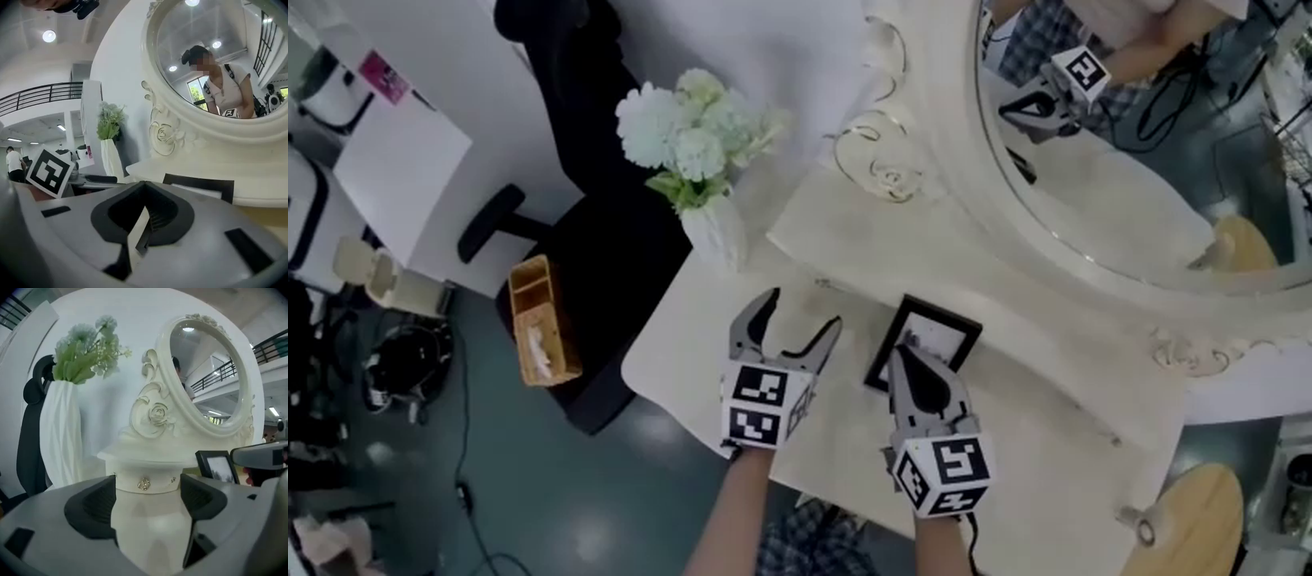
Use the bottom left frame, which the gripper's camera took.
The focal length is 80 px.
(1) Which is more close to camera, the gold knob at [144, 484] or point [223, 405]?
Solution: The gold knob at [144, 484]
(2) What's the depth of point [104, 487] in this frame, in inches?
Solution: 2.4 in
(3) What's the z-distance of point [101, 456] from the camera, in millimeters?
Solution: 150 mm
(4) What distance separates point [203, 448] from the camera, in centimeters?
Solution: 27.6 cm
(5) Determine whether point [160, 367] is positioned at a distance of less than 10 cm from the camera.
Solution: Nope
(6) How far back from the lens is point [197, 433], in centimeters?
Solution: 26.8 cm
